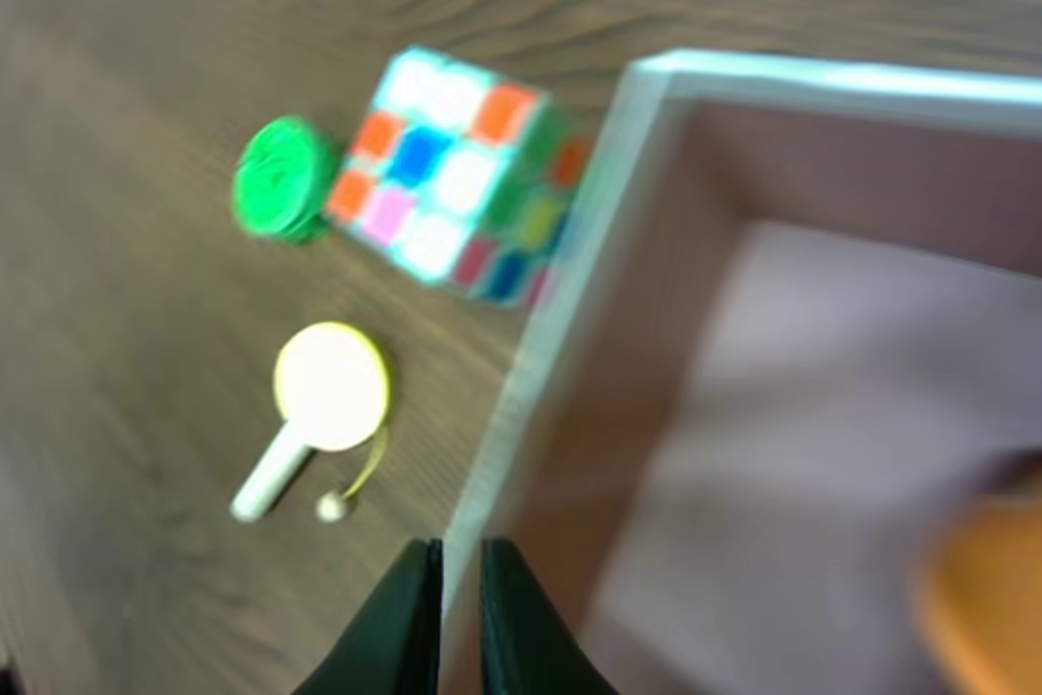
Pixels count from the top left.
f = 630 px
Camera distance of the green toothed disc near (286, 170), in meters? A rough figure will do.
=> I'd estimate 0.27 meters.
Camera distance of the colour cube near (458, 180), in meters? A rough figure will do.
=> I'd estimate 0.17 meters.
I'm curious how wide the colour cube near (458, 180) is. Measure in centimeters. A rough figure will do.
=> My estimate is 7 centimeters.
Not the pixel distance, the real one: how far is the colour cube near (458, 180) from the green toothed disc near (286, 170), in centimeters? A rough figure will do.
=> Around 13 centimeters.
